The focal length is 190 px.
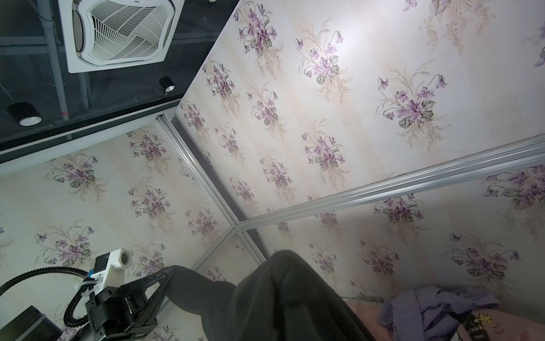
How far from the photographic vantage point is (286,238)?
2.762 ft

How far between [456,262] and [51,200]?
3.683 ft

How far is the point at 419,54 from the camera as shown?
357 millimetres

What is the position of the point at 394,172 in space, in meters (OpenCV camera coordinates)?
(0.296, 0.008, 0.479)

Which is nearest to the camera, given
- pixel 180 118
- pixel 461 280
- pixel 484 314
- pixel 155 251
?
pixel 484 314

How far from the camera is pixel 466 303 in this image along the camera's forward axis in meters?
0.409

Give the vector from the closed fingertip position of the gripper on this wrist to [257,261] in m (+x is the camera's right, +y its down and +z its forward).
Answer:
(-0.090, 0.372, 0.838)

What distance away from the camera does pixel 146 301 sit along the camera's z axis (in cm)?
32.5

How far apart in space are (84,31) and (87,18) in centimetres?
11.5

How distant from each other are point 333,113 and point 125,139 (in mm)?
754

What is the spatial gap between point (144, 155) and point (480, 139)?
0.980 meters

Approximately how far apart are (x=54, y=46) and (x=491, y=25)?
2623mm

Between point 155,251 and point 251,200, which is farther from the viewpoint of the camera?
point 251,200

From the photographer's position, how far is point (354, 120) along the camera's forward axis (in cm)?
47.7

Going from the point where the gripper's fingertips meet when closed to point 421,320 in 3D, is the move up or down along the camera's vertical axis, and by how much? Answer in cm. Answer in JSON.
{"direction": "down", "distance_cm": 27.3}

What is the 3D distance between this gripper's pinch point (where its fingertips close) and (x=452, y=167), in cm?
42.8

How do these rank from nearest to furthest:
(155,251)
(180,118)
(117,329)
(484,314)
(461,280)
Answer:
(117,329) → (484,314) → (461,280) → (155,251) → (180,118)

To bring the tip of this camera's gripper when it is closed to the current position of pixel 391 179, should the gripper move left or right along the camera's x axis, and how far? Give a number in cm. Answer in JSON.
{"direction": "right", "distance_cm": 27.1}

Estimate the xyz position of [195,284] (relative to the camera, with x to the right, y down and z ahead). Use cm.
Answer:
(-13.5, 18.1, 32.1)

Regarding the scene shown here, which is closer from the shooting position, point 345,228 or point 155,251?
point 345,228

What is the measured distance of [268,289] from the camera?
0.076 metres

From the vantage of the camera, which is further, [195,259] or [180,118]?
[180,118]

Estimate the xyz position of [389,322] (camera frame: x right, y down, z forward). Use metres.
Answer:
(0.294, 0.370, 0.492)

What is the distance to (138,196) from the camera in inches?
27.48

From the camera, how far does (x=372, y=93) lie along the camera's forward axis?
1.407 ft

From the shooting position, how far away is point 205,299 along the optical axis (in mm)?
298

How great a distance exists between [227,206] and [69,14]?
1.789 m
